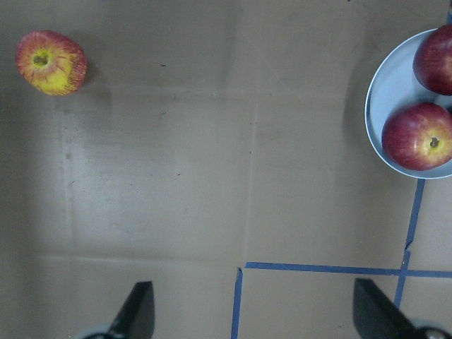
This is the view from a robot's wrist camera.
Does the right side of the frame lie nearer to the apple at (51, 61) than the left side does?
no
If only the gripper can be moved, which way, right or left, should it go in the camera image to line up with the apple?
left
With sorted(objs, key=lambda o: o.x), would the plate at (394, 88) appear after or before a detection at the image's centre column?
after
